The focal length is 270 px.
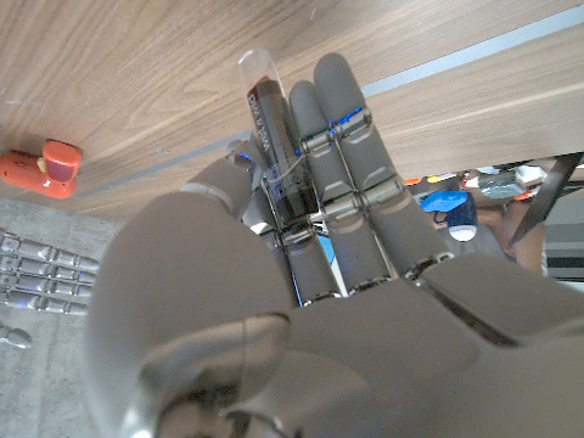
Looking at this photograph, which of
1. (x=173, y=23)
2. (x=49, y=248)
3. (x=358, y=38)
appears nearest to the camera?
(x=173, y=23)

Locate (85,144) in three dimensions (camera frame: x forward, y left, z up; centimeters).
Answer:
(38.2, 32.0, 10.7)

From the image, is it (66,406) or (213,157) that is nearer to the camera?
(213,157)

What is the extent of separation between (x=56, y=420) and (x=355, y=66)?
110.1cm

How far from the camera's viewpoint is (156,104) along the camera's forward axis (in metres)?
0.300

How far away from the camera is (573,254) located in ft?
5.502

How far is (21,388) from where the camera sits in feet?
2.081

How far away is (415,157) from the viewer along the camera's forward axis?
43.2cm

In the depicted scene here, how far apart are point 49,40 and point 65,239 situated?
802mm

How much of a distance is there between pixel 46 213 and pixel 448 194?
1178mm

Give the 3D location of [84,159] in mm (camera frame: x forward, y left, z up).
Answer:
(430, 363, 95)

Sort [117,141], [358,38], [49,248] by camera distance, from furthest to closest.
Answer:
[117,141]
[49,248]
[358,38]

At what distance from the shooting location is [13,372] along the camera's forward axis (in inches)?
24.69

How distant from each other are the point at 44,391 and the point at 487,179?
4.434ft

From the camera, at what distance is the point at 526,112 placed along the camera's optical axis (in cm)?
33.3

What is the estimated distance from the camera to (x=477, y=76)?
0.279 metres

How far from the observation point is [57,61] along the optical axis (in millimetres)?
235

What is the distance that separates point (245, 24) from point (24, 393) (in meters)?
1.018

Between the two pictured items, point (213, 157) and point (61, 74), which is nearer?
point (61, 74)

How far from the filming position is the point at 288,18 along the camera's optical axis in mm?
212

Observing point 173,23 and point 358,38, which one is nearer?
point 173,23

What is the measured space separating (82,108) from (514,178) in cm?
92.8

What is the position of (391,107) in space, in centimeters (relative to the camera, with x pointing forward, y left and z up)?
(31.8, -10.5, 11.1)
